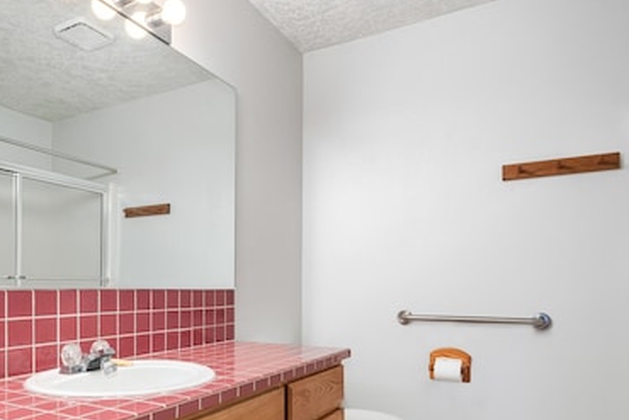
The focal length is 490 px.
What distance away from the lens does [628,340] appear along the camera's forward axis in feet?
7.05

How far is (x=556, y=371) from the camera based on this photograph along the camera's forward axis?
2226 mm

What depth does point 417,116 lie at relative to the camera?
262cm

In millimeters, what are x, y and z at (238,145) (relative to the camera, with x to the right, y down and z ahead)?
(-347, -282, 2196)

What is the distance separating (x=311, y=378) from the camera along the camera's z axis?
1.56m

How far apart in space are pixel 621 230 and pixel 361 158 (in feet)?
3.90

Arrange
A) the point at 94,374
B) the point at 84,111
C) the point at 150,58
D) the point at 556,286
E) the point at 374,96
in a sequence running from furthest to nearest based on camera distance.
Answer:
1. the point at 374,96
2. the point at 556,286
3. the point at 150,58
4. the point at 84,111
5. the point at 94,374

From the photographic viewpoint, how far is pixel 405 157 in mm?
2611

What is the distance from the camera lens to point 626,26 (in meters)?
2.30

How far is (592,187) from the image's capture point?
2270mm

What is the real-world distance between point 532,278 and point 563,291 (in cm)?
13

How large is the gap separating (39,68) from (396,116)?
1.79 meters

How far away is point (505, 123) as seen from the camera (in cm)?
244

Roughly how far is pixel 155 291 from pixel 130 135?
539 millimetres

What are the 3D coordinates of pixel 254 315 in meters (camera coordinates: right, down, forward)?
(-0.29, 0.50, 2.23)

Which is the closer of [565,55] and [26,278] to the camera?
[26,278]

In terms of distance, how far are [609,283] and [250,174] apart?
1.59 meters

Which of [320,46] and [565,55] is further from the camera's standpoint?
[320,46]

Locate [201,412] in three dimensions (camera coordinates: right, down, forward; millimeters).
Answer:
(-254, 453, 1036)

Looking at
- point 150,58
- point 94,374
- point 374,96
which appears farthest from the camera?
point 374,96

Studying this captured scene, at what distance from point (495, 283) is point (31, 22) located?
2.10 metres

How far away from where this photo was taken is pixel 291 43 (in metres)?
2.79

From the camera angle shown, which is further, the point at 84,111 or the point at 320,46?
the point at 320,46
